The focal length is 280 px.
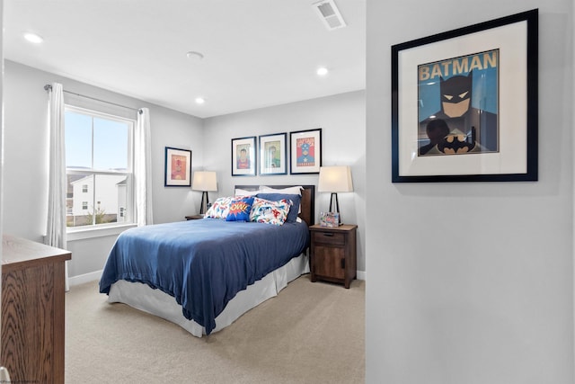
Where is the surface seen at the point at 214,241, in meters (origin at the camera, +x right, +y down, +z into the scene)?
(-0.62, 0.42, 2.36)

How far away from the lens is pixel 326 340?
2.20m

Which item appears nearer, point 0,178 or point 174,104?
point 0,178

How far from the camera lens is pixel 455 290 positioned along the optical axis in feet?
3.61

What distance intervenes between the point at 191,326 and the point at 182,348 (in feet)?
0.64

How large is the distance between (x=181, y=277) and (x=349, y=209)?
2.32 m

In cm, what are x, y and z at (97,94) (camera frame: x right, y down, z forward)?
(-243, -124, 358)

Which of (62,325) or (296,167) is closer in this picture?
(62,325)

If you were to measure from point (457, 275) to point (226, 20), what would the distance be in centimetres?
231

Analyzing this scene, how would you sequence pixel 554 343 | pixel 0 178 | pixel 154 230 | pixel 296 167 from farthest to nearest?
1. pixel 296 167
2. pixel 154 230
3. pixel 554 343
4. pixel 0 178

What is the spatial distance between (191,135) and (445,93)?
452cm

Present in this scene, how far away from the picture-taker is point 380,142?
49.0 inches

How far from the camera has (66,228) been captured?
3.35 metres

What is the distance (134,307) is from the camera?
8.98 feet

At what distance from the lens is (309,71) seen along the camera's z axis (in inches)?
124

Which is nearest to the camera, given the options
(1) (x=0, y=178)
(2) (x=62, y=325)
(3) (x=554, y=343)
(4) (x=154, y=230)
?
(1) (x=0, y=178)

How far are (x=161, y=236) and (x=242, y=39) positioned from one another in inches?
75.3

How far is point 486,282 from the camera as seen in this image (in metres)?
1.05

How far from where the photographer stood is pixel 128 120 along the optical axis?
395cm

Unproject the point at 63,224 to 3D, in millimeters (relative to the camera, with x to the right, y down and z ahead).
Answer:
(-2523, 364, 3150)

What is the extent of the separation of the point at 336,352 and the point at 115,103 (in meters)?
3.96

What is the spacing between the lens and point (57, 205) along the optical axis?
3.11m

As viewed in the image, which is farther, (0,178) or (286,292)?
(286,292)
